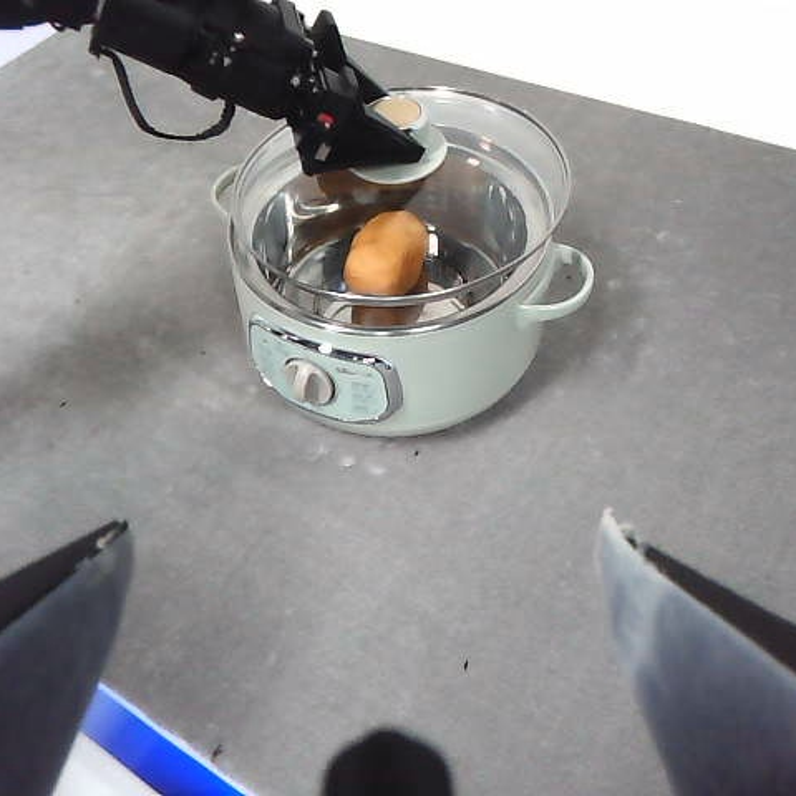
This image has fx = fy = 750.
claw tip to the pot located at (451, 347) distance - 380 mm
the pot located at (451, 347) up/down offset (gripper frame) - 77 mm down
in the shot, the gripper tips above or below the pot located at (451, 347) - below
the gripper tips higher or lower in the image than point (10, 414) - lower
